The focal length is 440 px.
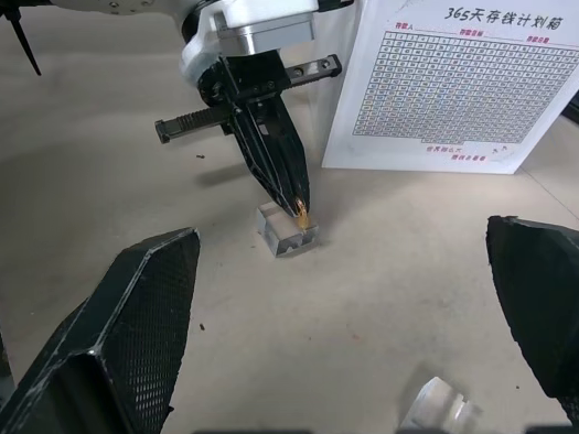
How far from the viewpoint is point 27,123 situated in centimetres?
31.4

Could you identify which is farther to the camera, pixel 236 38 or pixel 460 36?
pixel 460 36

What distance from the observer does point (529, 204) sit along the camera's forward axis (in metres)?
0.349

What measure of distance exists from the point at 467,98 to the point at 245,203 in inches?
6.55

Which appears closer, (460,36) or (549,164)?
(460,36)

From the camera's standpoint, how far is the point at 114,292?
0.068 metres

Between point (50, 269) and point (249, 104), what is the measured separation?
15.1 centimetres

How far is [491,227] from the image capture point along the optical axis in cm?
9.8

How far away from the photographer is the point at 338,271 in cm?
27.9

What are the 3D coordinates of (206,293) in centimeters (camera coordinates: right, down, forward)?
(-4.8, 4.5, 25.4)

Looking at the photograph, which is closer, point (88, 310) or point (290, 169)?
point (88, 310)

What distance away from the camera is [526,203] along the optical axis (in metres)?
0.349

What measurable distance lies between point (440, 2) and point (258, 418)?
0.807ft

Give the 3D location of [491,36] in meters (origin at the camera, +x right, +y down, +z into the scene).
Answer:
(0.123, -0.110, 0.262)

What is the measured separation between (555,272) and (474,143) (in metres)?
0.271

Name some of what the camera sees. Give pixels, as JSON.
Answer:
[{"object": "clear square plastic case", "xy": [282, 230]}]

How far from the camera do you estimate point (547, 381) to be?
0.075 m

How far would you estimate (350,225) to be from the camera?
1.002ft
